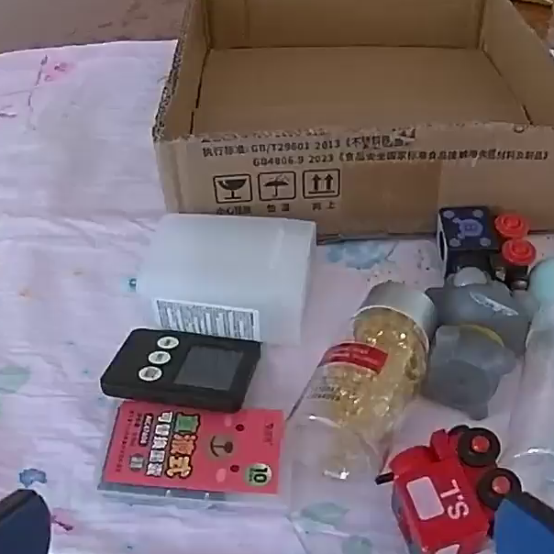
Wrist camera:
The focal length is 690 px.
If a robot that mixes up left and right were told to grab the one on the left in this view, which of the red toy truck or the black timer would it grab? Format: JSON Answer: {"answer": "the red toy truck"}
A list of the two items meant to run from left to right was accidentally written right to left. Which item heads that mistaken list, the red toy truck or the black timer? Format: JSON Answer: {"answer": "the red toy truck"}
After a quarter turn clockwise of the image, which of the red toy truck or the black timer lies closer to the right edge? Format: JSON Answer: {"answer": "the black timer"}
